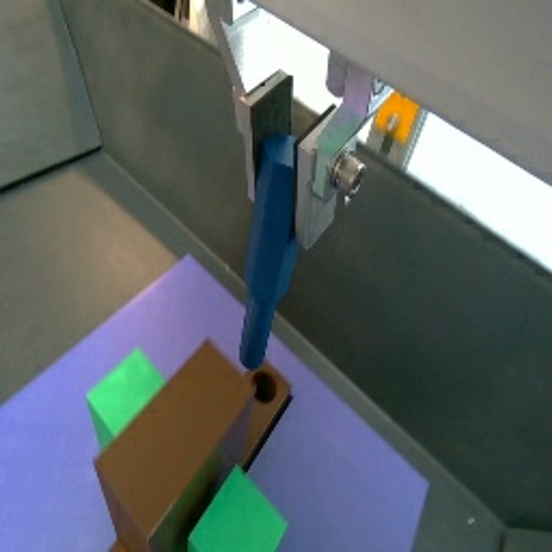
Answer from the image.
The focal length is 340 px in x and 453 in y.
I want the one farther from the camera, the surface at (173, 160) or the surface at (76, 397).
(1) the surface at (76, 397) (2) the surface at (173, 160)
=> 2
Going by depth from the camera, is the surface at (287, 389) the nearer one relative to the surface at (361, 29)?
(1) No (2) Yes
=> 1
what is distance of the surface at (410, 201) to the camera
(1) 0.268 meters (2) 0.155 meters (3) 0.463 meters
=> 1
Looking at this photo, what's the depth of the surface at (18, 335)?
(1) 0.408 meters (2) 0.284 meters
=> 2
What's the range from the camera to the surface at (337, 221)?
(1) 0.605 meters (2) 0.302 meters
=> 2
